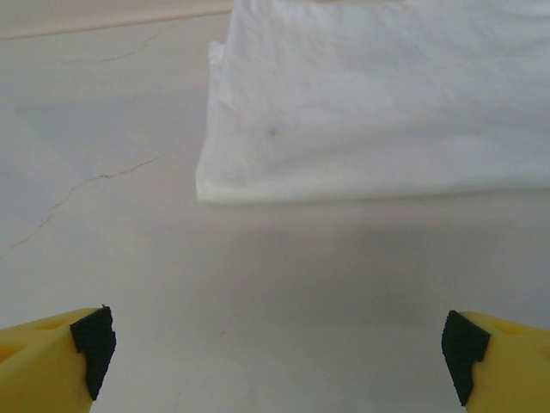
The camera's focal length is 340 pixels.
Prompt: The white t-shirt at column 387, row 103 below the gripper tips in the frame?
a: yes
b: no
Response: b

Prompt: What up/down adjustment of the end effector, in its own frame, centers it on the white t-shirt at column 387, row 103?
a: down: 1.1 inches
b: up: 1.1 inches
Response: b

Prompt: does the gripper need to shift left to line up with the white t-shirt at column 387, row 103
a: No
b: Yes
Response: a

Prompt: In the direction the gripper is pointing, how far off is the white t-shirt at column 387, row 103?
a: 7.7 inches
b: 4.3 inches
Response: a

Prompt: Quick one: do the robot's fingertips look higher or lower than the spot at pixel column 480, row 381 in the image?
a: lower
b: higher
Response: b

